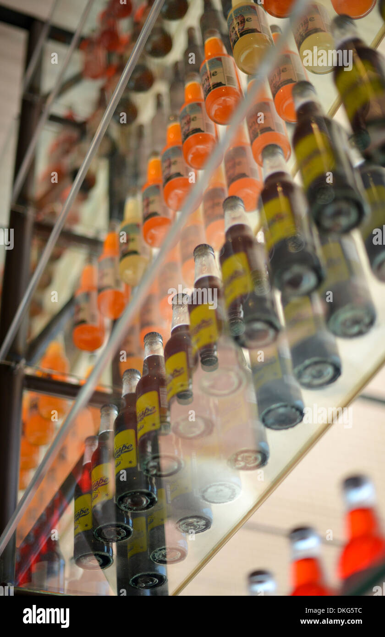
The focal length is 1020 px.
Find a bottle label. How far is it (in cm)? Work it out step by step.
Pixel: (315, 157)
Edge pixels: (306, 189), (317, 130)
Apparent size = √((317 - 306)² + (189 - 130)²) = 60 px
Actual size ≈ 8.9 cm
Distance from the camera = focal length · actual size / apparent size = 1020 · 8.9 / 60 = 151.3 cm
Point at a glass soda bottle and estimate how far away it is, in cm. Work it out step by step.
Pixel: (326, 166)
Edge pixels: (300, 81), (345, 232)
Apparent size = √((345 - 300)² + (232 - 81)²) = 158 px
Actual size ≈ 22.7 cm
Distance from the camera = focal length · actual size / apparent size = 1020 · 22.7 / 158 = 146.5 cm
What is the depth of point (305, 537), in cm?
143.7
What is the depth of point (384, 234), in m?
1.44
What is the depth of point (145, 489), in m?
1.79
